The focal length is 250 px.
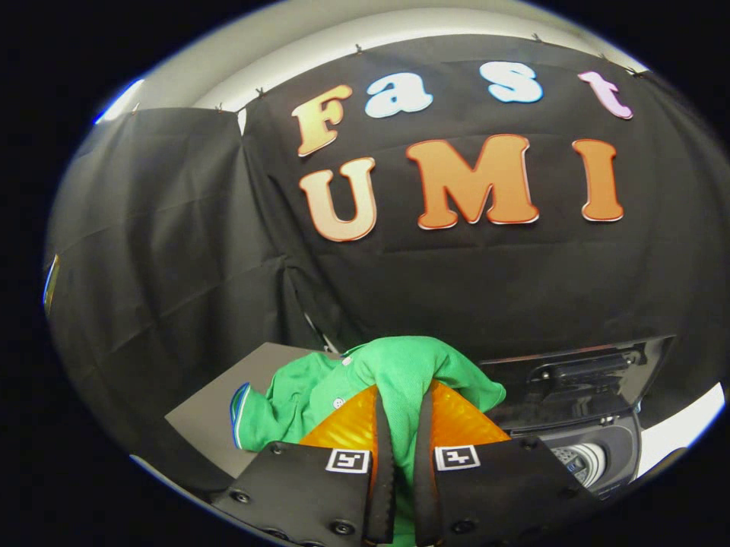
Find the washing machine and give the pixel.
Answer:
(606, 448)

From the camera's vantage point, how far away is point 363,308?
3.396 ft

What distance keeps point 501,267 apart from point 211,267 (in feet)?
3.18

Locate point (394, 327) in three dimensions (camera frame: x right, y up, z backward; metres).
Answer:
(0.117, -0.256, -0.997)

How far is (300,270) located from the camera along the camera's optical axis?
3.549 ft

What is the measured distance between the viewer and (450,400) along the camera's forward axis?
0.335 feet

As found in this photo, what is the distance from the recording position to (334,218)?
92.5cm

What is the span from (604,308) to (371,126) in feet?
3.64

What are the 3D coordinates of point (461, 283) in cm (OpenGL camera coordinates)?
(32.2, -3.8, -79.3)

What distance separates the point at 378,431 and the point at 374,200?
2.751ft

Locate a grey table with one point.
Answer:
(211,425)

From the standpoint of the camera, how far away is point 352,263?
0.97 meters

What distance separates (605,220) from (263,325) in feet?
4.24

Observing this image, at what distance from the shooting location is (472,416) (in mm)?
85

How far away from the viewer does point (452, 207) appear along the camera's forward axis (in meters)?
0.72

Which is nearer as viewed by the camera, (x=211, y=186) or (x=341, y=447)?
(x=341, y=447)

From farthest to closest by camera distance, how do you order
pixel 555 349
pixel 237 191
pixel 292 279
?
pixel 292 279 → pixel 237 191 → pixel 555 349

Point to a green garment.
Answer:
(336, 391)

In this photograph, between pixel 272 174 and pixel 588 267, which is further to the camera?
pixel 272 174

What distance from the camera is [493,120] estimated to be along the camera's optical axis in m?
0.56
